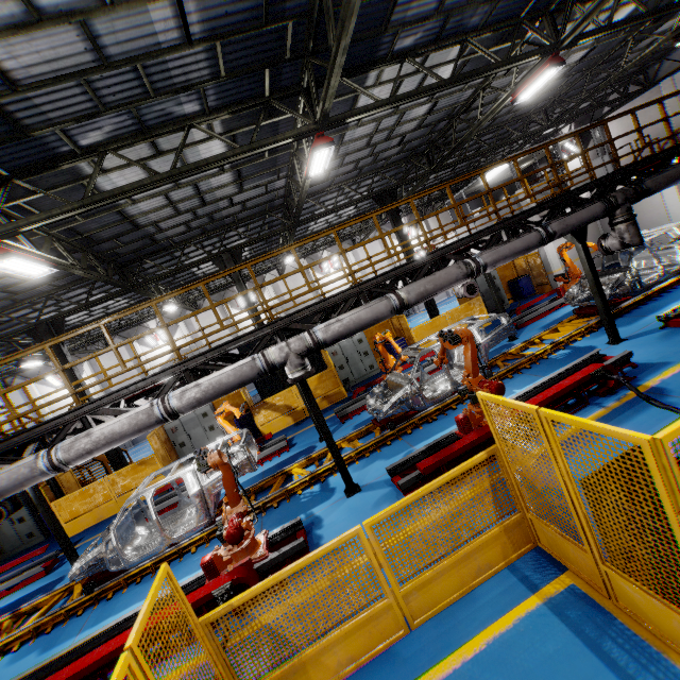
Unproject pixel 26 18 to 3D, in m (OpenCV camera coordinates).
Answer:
(-4.25, -4.35, 4.60)

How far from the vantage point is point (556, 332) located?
11.6 metres

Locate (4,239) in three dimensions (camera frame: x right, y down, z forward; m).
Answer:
(-7.01, -2.10, 7.11)

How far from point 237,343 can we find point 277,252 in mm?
2102

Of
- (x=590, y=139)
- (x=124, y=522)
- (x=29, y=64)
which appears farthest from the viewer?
(x=590, y=139)

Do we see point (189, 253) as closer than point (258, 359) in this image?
No

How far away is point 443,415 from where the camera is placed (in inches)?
367

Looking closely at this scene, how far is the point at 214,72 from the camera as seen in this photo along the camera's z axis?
6820mm

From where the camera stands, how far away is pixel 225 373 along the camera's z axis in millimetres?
6500

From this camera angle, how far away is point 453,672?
3.54 metres

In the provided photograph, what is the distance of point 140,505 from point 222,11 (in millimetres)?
11175

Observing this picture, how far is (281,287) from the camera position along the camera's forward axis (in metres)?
30.6

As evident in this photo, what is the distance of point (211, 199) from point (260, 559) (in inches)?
445

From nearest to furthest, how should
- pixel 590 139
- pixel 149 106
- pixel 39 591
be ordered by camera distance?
pixel 149 106
pixel 39 591
pixel 590 139

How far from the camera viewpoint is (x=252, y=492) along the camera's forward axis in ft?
31.2

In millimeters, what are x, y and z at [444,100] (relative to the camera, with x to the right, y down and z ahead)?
(3864, -8847, 12555)

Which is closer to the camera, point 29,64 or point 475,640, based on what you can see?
point 475,640

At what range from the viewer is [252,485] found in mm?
9680

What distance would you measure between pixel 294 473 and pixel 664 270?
514 inches

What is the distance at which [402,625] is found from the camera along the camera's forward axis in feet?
13.4

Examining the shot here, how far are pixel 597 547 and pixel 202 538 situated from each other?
8164 millimetres

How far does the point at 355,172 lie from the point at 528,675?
16.8 metres

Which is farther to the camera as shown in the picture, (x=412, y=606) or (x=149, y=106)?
(x=149, y=106)
